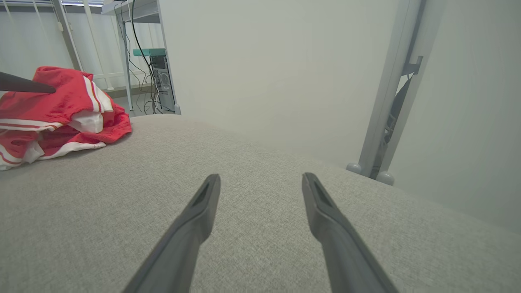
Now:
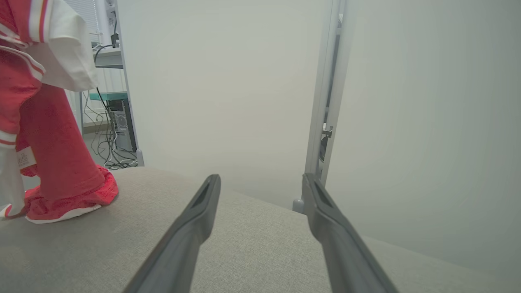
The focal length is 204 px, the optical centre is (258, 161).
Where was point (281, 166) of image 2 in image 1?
[335, 120]
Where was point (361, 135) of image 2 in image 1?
[471, 69]
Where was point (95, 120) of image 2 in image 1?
[143, 82]
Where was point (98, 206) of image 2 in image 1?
[102, 144]
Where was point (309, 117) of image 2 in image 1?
[385, 45]
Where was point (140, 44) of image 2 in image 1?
out of view
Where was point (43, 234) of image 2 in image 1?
[31, 170]
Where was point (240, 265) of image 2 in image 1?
[269, 242]
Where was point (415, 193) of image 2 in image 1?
out of view
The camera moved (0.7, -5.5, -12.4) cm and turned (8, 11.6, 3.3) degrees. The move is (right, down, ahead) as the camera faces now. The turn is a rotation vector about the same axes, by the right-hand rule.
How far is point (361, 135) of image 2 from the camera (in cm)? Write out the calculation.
In image 1: (471, 69)
Lens distortion: too large to triangulate
Estimated depth ≈ 54.5 cm
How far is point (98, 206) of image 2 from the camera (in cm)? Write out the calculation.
In image 1: (102, 144)
Lens distortion: small
Without the rotation = (102, 144) rotated by (-8, -11.6, -3.3) degrees = (23, 184)
Shift in x = 23 - 98 = -75 px
Pixels from centre = 23 - 258 = -235 px
Depth = (focal length * move right - pixels from centre * move ahead) / shift = (204 * 0.7 - (-235) * (-12.4)) / (-75) = (142.8 - 2914) / (-75) = -2771.2 / (-75) = 36.9 cm
